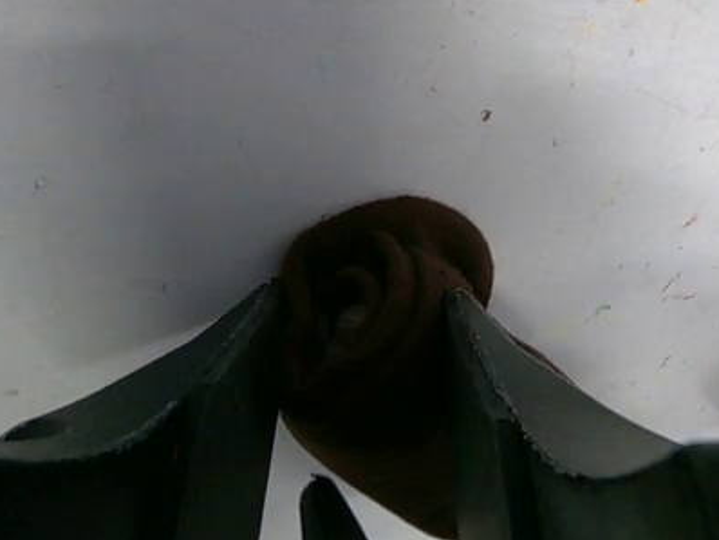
> Between the point at (690, 6) and the point at (663, 186), which is further from where the shot was taken?
From the camera's viewpoint, the farther of the point at (663, 186) and the point at (690, 6) is the point at (663, 186).
> Please identify which of the point at (501, 389) and the point at (244, 392) is nearest the camera.
Looking at the point at (501, 389) and the point at (244, 392), the camera sits closer to the point at (501, 389).
> How much distance separates the camera from the point at (342, 18)?
The point at (342, 18) is at a depth of 121 millimetres.
> What's the camera's distance to the point at (365, 347)?
From the viewpoint of this photo, the point at (365, 347) is 141 millimetres away.
